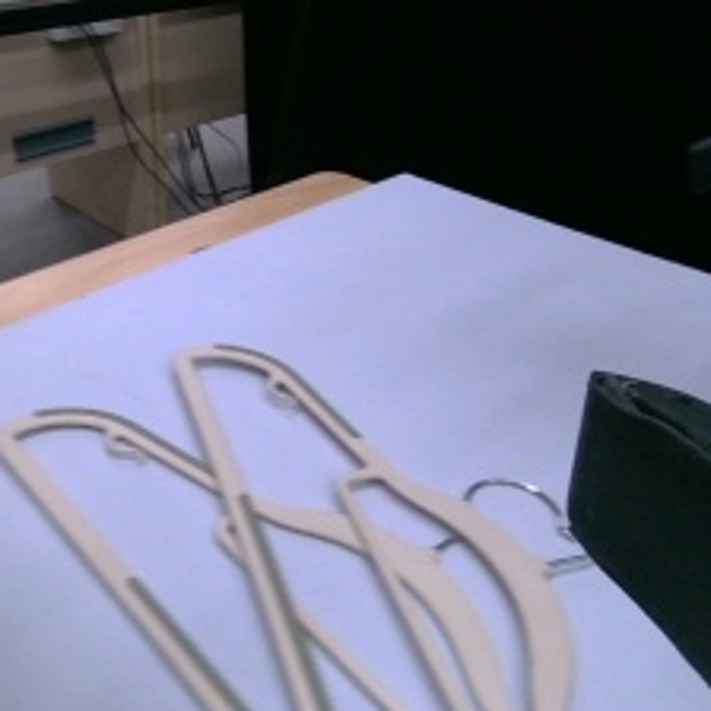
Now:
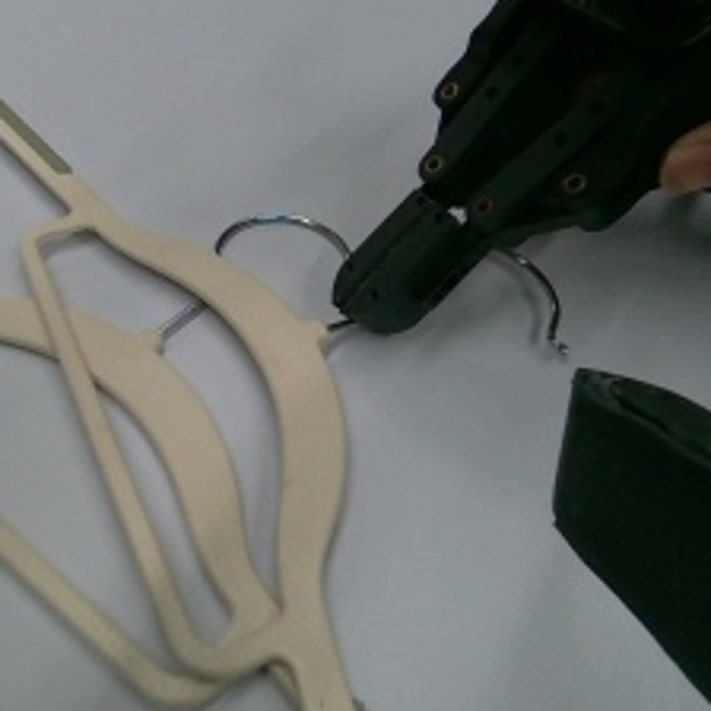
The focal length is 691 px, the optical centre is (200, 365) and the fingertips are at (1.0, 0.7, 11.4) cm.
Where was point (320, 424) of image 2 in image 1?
[551, 626]
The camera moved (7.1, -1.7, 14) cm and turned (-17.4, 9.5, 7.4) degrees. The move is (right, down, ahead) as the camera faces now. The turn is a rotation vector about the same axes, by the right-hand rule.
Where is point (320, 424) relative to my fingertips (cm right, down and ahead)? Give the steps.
Same point in image 1: (551, 626)
Lens distortion: small
Without the rotation = (551, 626) rotated by (17.4, -9.5, -7.4) degrees = (416, 362)
Parallax in x = 416 - 320 = 96 px
Pixels from centre = 416 - 200 = 216 px
Depth = (focal length * move right - pixels from centre * move ahead) / parallax = (691 * 7.1 - 216 * 14) / 96 = (4906.1 - 3024) / 96 = 1882.1 / 96 = 19.6 cm
Right of the camera = (x - centre x) * depth / focal length = (320 - 200) * 19.6 / 691 = 3.4 cm
Down from the camera = (y - centre y) * depth / focal length = (424 - 365) * 19.6 / 691 = 1.7 cm
Offset = (right, down, depth) - fingertips = (3.4, 1.7, 19.6) - (1.0, 0.7, 11.4) = (2.4, 1.0, 8.2) cm
If I closed now, would that point be between the fingertips? no
